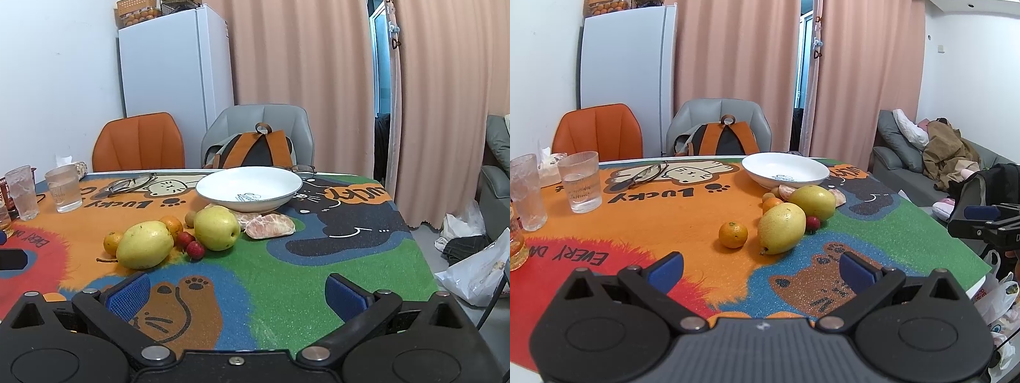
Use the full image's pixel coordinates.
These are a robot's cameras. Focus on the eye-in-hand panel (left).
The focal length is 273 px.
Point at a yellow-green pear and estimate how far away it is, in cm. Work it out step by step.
Location: (217, 228)
Endpoints: (205, 207), (225, 249)
Apparent size = sqrt((225 - 205)^2 + (249 - 207)^2) = 47 px
Real size: about 6.5 cm
Distance from the camera = focal length * real size / apparent size = 273 * 6.5 / 47 = 37.8 cm
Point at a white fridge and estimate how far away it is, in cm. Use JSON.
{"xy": [174, 77], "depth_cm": 126.1}
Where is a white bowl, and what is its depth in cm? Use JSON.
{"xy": [249, 189], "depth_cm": 57.8}
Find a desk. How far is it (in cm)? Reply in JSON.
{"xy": [320, 260], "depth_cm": 34.4}
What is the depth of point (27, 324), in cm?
6.5
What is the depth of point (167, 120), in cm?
129.1
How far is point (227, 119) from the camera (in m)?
1.13
